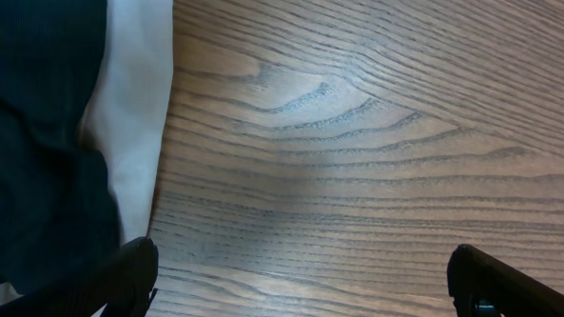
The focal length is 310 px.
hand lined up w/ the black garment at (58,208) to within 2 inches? No
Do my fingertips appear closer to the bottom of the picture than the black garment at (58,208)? Yes
